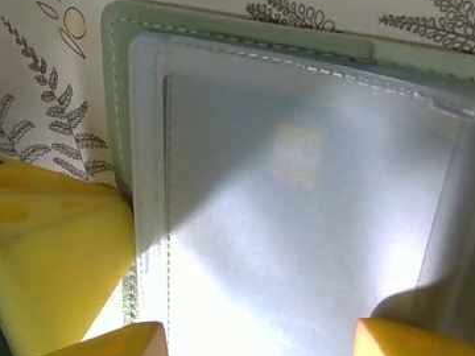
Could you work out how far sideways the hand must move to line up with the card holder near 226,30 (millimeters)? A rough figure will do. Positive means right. -7
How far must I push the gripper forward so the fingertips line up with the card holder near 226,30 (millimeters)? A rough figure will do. 29
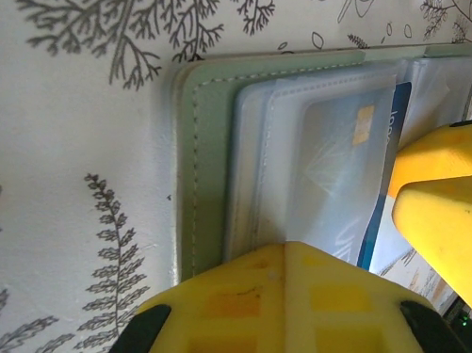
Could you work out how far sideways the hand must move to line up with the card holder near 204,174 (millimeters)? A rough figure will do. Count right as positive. -17
